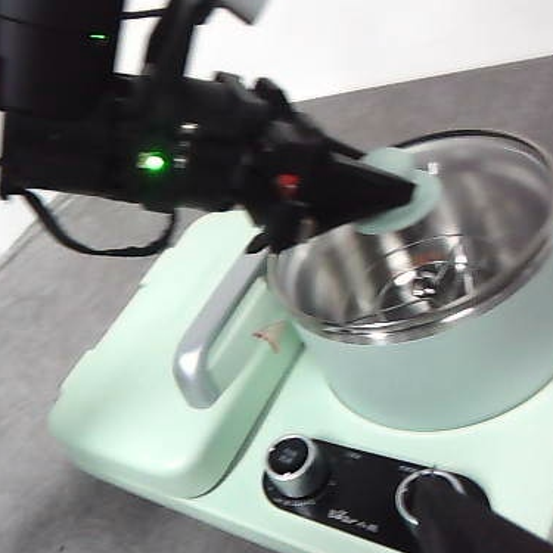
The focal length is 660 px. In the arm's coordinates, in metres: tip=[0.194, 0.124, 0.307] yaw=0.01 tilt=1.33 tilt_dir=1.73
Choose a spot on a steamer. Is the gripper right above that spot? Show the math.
Steamer: at (440, 359)
Where the gripper would land: below the image
Gap right in the image: about 0.054 m
Gap up in the image: about 0.185 m
Image right, in the arm's axes = (cos(yaw), sin(yaw)) = (cos(0.01), sin(0.01)) = (1.000, 0.010)
Image up, in the arm's axes = (-sin(yaw), cos(yaw)) = (-0.010, 1.000)
Move = gap right * image right + gap up * image up = 0.054 * (1.000, 0.010) + 0.185 * (-0.010, 1.000) = (0.052, 0.186) m
New position = tip + move = (0.194, 0.124) + (0.052, 0.186) = (0.246, 0.310) m
Distance to move = sqrt(0.052^2 + 0.186^2) = 0.193 m
Lined up (within 0.02 m)? 0.193 >= 0.02, so no
